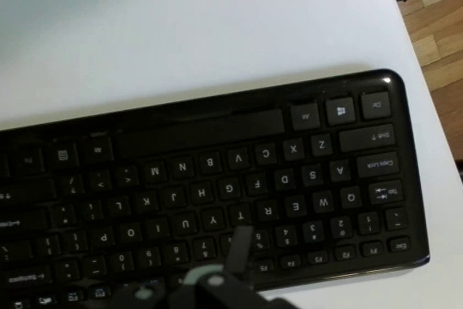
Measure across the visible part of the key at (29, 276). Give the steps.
Actual span ≈ 3.1 cm
Endpoints: (4, 280), (50, 274)
Span in pixels = sqrt((50 - 4)^2 + (280 - 274)^2) = 46 px
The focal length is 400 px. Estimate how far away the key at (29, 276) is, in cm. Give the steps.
Depth = focal length * actual span / span in pixels = 400 * 3.1 / 46 = 27.0 cm
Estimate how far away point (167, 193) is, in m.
0.272
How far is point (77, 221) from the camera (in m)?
0.274
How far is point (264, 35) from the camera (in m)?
0.277
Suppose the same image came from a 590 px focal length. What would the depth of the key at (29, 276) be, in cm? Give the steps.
Depth = focal length * actual span / span in pixels = 590 * 3.1 / 46 = 39.8 cm
